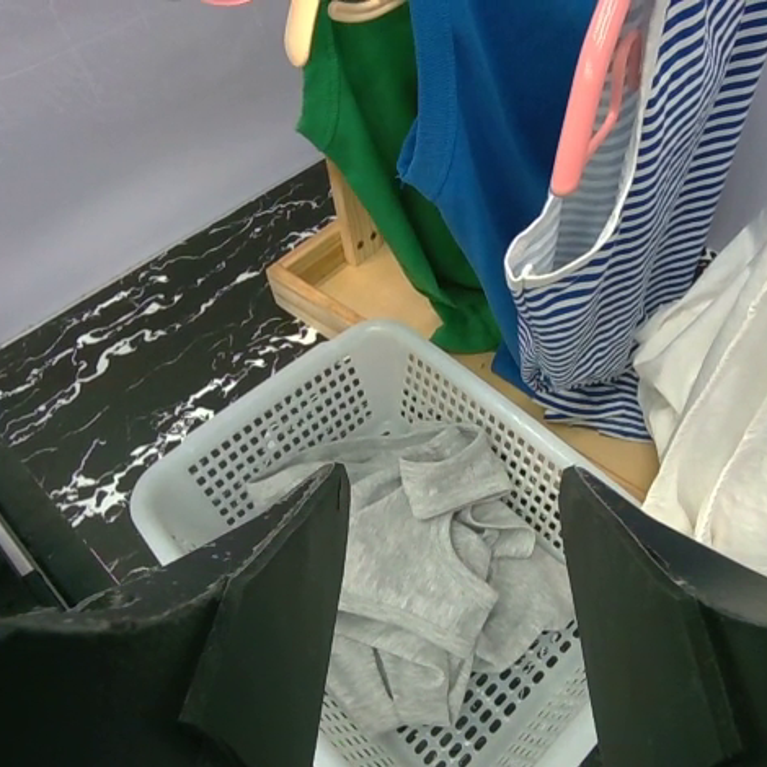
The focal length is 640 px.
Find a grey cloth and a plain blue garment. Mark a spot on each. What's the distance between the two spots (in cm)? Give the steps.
Grey cloth: at (451, 591), depth ~ 44.5 cm
Plain blue garment: at (493, 57), depth ~ 37.5 cm
Gap in the image plane ~ 33.7 cm
Depth gap = 44.5 - 37.5 = 7.0 cm
Total distance = sqrt(gap in the image plane**2 + depth gap**2) = sqrt(33.7**2 + 7.0**2) = 34.4 cm
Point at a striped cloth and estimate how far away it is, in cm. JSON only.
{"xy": [609, 253], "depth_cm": 32.9}
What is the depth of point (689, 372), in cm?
51.8
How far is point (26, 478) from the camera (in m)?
0.595
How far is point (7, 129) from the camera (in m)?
0.635
